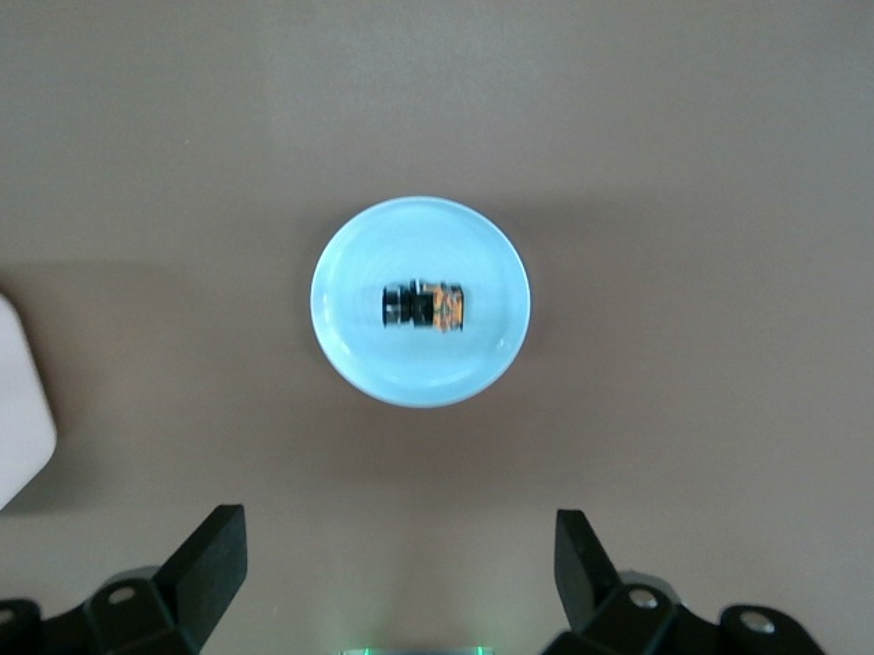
Measured from the fingertips, the light blue plate at (355, 261) is 31.5 cm away.
Viewed through the wrist-mounted camera, the orange switch at (426, 307) is displaced vertically from the gripper's boresight by 4.6 cm up.
Counting only the direction the gripper points, the orange switch at (426, 307) is ahead of the jaw tips by 27.7 cm.
